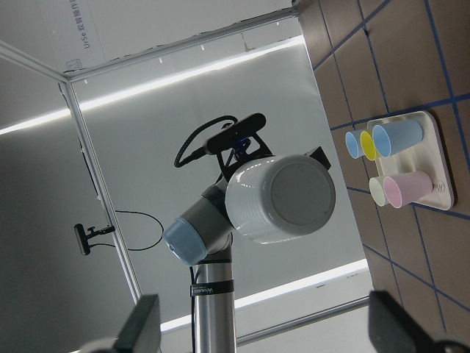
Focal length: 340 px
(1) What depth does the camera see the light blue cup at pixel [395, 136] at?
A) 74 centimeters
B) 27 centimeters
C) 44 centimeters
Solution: A)
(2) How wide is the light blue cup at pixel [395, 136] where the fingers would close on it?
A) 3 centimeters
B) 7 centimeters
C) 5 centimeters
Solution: B)
